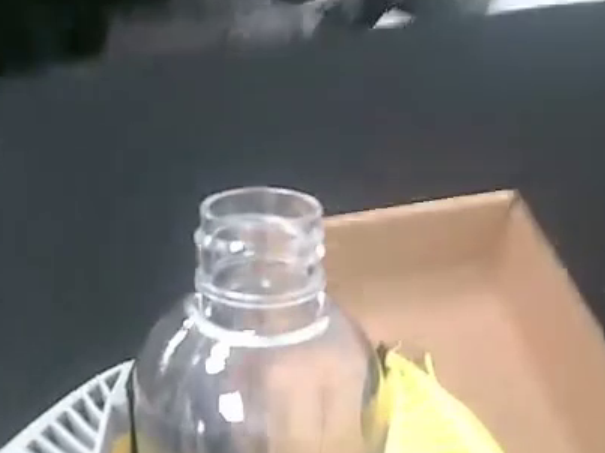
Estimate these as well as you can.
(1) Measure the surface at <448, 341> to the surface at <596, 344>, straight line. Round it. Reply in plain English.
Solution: distance from the surface at <448, 341> to the surface at <596, 344> is roughly 0.07 meters
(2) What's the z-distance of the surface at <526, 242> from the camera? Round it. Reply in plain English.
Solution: The surface at <526, 242> lies at roughly 0.35 meters from the camera.
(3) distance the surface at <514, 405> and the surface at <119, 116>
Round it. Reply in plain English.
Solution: The distance from the surface at <514, 405> to the surface at <119, 116> is 0.29 meters.
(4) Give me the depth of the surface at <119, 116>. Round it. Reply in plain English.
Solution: The estimated depth of the surface at <119, 116> from the camera is 0.44 meters.
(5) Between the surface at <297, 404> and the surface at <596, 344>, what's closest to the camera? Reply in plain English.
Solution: Looking at the surface at <297, 404> and the surface at <596, 344>, what sits nearer the lens is the surface at <297, 404>.
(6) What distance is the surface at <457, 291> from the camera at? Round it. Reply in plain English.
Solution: The camera's distance to the surface at <457, 291> comes out to 0.37 meters.
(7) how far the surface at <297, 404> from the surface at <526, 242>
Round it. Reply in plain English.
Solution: The surface at <526, 242> lies at a distance from the surface at <297, 404> of about 0.27 meters.
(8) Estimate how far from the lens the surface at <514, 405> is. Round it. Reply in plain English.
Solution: The estimated depth of the surface at <514, 405> from the camera is 0.34 meters.
